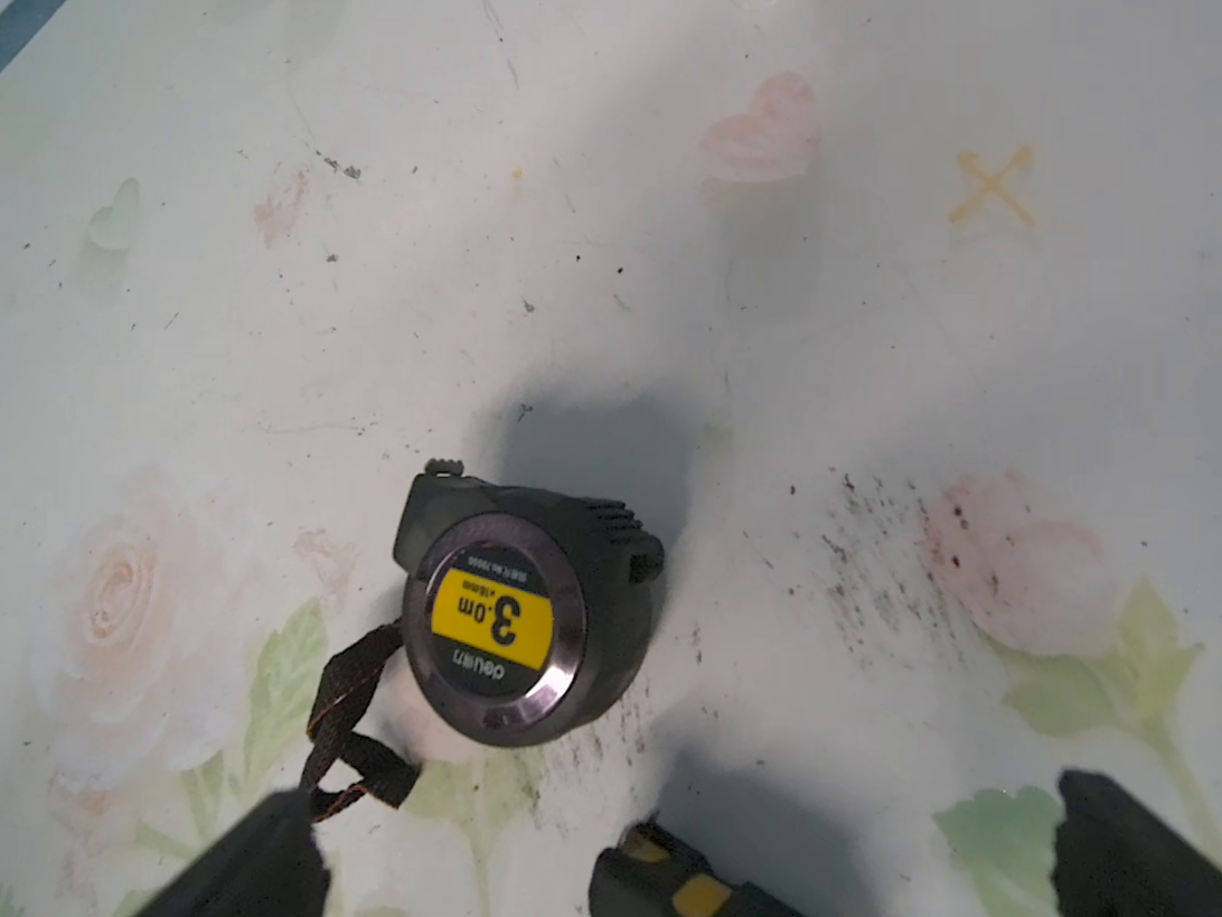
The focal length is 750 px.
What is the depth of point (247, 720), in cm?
25.0
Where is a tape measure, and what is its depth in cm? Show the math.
Pixel: (534, 569)
Edges: (405, 587), (647, 646)
Span in pixels = sqrt((647 - 405)^2 + (646 - 587)^2) = 249 px
Real span ≈ 6.3 cm
Distance = focal length * real span / span in pixels = 750 * 6.3 / 249 = 19.0 cm
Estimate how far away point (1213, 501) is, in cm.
16.7
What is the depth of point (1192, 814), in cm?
15.5
